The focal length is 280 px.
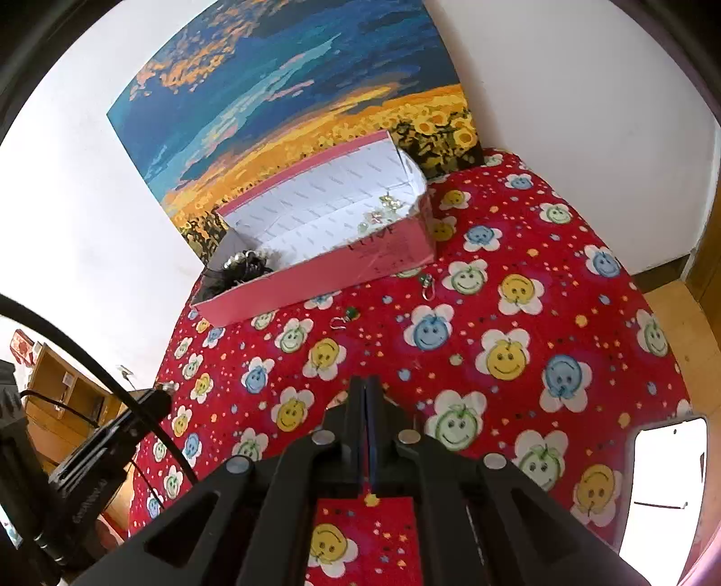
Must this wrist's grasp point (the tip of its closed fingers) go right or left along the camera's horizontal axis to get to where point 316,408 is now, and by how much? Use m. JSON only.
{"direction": "left", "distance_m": 0.035}

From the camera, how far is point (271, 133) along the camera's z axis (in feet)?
0.954

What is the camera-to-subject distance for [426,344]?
0.625 ft

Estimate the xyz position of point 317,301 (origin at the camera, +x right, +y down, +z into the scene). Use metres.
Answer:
(-0.043, -0.010, 0.264)

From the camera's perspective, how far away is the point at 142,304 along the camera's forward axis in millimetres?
611

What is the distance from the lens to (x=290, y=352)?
237mm

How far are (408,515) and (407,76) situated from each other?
0.409m

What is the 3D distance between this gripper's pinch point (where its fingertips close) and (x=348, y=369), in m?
0.076

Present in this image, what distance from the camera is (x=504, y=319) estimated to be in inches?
6.82

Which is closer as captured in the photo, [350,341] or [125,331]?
[350,341]

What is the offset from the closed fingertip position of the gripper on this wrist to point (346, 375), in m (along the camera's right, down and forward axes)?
(-0.013, 0.010, 0.072)

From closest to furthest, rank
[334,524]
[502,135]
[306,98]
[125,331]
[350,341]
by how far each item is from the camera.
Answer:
[334,524] → [350,341] → [306,98] → [502,135] → [125,331]

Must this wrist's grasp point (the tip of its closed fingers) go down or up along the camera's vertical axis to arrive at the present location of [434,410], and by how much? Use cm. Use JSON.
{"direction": "down", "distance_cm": 2.4}

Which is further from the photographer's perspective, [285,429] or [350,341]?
[350,341]

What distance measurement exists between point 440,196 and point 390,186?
7.7 cm

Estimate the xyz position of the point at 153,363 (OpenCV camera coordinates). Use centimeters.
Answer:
(-83.2, 20.1, 85.8)

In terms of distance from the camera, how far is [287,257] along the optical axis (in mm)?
337

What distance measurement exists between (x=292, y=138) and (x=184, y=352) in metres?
0.319

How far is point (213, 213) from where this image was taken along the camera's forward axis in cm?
37.3

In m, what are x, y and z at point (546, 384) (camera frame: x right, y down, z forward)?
(0.111, 0.043, 0.135)

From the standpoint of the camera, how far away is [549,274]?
0.572 ft

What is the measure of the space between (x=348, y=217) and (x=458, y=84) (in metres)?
0.230

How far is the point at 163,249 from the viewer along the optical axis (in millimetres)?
475

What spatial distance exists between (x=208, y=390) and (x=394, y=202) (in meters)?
0.301

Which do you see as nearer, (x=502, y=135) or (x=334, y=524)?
(x=334, y=524)

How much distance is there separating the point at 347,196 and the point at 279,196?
0.309ft

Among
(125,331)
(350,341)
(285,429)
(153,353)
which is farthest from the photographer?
(153,353)
